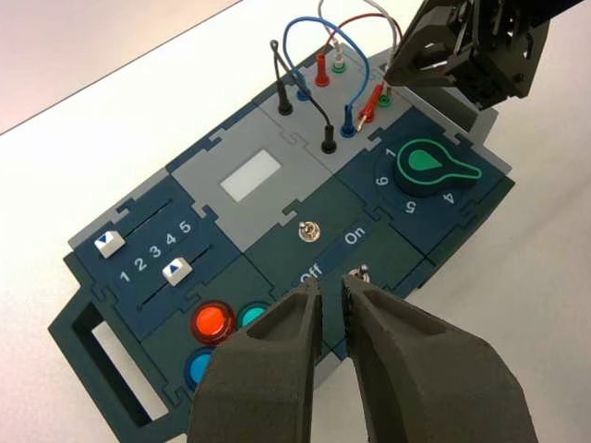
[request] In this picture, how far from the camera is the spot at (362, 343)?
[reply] 117 mm
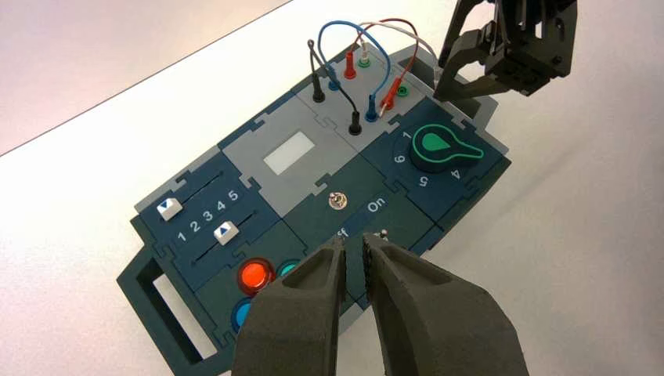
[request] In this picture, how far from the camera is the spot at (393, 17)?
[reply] 523 mm
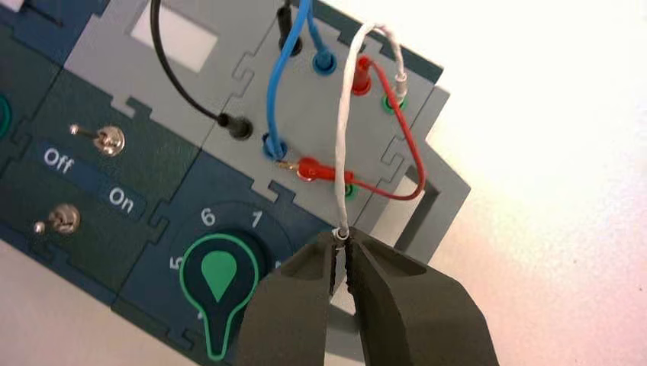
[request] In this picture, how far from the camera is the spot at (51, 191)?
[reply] 194 mm
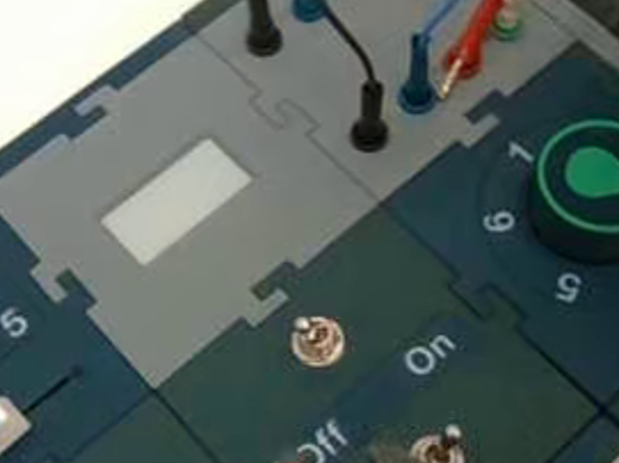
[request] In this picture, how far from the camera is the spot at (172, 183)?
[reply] 350 mm
